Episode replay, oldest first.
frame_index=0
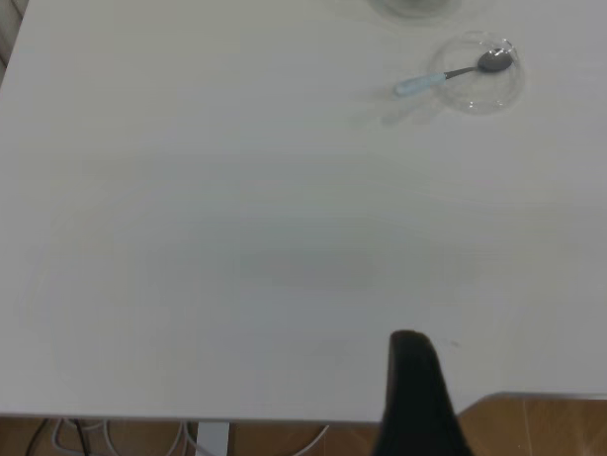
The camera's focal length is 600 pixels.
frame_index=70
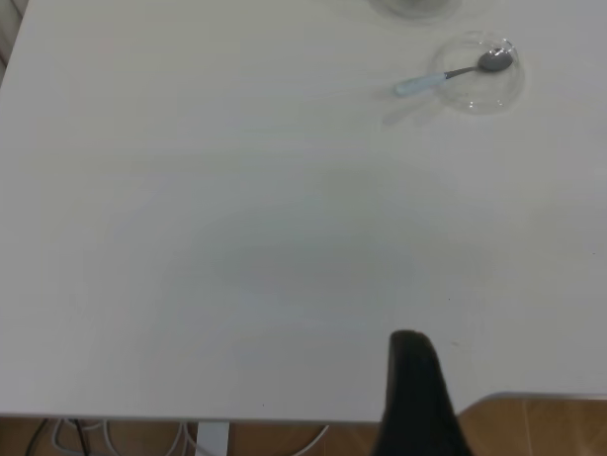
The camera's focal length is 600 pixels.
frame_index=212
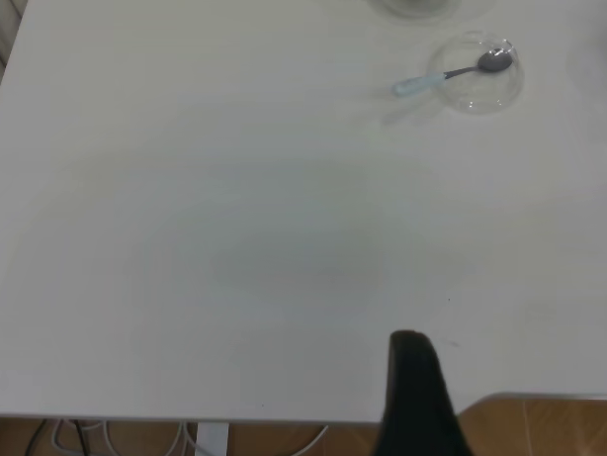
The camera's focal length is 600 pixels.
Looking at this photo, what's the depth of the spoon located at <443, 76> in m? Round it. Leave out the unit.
0.57
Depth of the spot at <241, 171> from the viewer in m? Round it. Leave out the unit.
0.54
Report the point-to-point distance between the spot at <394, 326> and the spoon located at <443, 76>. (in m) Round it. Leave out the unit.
0.25
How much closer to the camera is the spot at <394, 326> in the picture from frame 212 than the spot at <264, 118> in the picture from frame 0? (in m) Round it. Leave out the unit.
0.09
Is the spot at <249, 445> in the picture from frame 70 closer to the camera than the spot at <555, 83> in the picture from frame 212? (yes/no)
no
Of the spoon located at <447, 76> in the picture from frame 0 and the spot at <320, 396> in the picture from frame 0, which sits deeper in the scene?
spoon located at <447, 76> in the picture from frame 0
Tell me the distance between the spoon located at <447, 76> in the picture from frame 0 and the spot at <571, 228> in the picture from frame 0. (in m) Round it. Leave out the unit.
0.18
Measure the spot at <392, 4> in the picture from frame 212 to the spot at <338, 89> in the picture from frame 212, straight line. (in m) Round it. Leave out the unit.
0.12
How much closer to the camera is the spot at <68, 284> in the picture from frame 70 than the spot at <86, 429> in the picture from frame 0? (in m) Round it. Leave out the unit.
0.84
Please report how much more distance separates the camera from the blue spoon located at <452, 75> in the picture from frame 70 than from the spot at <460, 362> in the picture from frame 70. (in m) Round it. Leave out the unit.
0.11
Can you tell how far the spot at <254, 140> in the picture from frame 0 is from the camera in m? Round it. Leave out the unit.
0.55
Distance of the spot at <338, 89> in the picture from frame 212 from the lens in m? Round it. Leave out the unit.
0.57
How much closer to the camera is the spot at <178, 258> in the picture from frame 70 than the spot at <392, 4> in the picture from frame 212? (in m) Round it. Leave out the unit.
0.12
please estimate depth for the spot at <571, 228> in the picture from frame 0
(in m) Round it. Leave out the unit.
0.51
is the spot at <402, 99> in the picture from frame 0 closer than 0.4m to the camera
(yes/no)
no
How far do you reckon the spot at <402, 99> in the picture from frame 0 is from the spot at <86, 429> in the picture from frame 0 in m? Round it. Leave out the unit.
1.10
